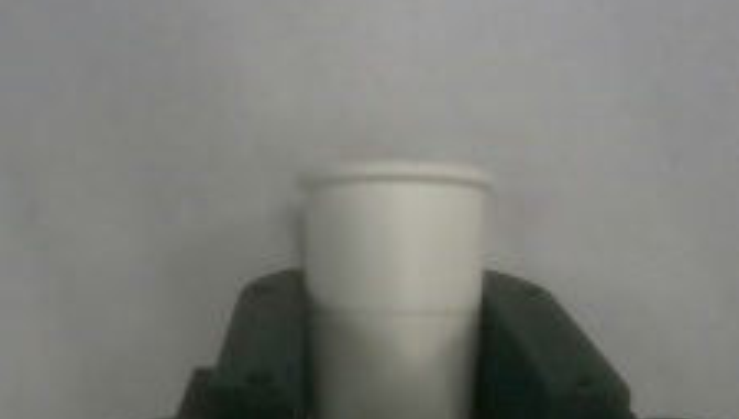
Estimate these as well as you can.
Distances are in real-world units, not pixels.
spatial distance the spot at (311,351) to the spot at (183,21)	0.065 meters
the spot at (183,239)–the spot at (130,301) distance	0.013 meters
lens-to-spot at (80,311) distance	0.113 meters
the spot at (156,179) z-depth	0.116 meters
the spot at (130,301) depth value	0.113 meters
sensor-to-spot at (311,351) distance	0.081 meters
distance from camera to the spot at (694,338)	0.112 meters
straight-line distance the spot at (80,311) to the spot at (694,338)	0.097 meters
